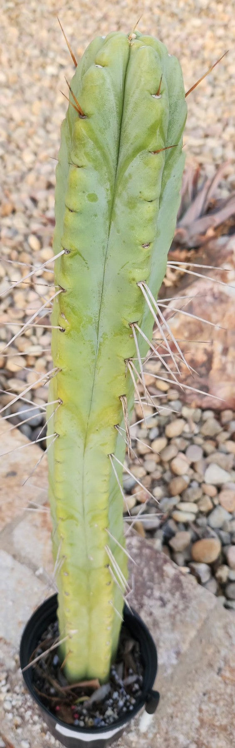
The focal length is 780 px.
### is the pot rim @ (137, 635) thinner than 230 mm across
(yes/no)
Yes

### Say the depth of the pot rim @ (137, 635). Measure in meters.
Roughly 0.83 m

